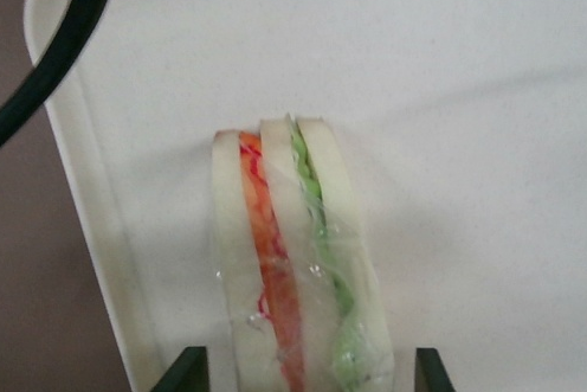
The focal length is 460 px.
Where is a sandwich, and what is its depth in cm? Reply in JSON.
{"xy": [304, 317], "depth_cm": 14.3}
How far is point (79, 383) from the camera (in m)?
0.218
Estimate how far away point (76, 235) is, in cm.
20.5
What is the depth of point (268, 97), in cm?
19.0
